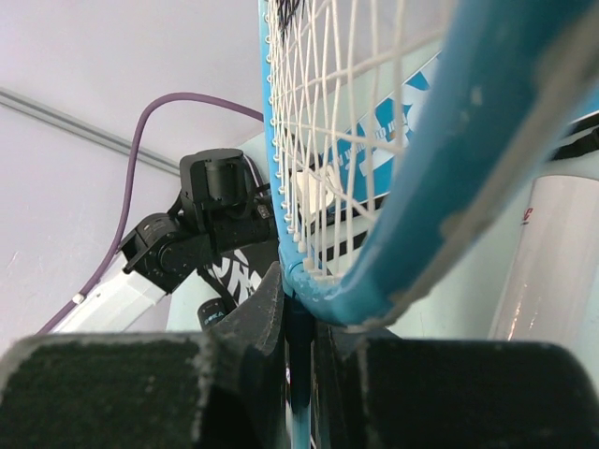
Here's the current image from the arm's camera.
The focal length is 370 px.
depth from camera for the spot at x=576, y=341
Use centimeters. Roughly 30.9 centimeters from the viewpoint.
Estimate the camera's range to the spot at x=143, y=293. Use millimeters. Roughly 380 millimeters.
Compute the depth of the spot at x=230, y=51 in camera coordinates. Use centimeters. Approximately 63.5 centimeters.
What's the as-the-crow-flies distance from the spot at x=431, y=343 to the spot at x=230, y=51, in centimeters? They're about 69.3 centimeters apart.
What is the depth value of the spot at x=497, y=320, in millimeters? Roughly 333 millimeters from the viewpoint.
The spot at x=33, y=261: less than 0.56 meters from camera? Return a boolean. false
